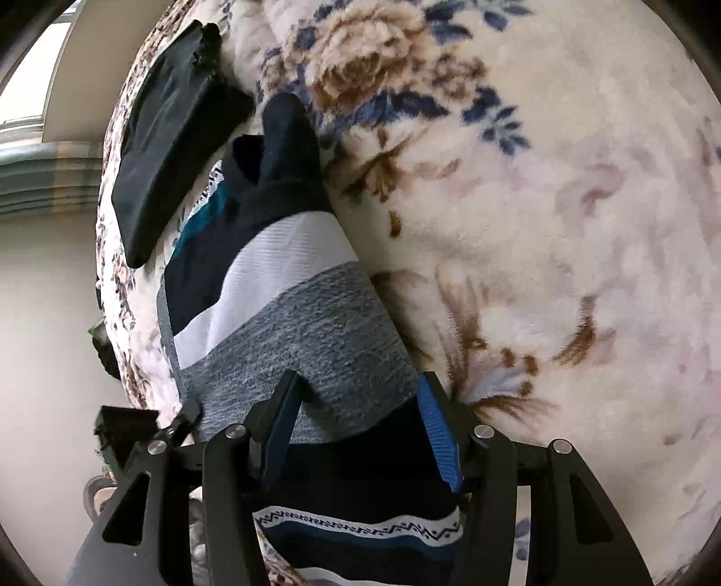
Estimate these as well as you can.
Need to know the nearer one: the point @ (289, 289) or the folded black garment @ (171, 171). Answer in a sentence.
The closer one is the point @ (289, 289).

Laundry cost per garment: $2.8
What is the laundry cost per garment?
$2.8

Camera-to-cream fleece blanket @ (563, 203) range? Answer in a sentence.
I'd say 9.8 centimeters.

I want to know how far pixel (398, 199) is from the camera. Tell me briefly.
14.2 centimeters.

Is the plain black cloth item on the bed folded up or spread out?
The plain black cloth item is folded up.

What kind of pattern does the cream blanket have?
The cream blanket has a floral pattern.

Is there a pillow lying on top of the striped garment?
No, there isn't.

